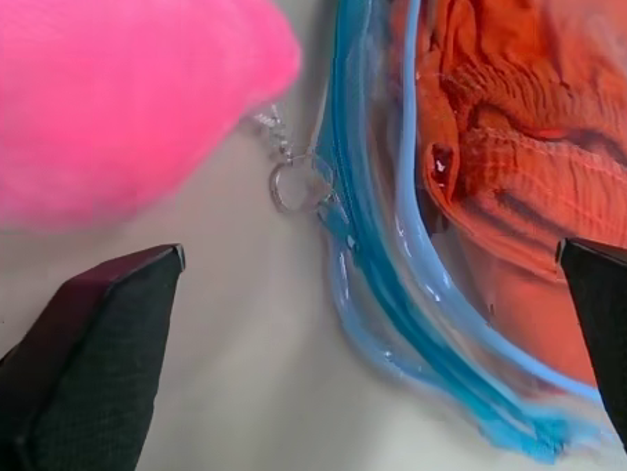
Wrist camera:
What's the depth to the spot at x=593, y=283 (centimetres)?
8.8cm.

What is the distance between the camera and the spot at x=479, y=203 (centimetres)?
13.8cm.

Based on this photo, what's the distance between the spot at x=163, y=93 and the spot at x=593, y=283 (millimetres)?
80mm.

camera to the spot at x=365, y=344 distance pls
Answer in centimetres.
14.4cm.

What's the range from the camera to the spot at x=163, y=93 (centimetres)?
9.5cm.

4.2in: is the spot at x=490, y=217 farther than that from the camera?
Yes.

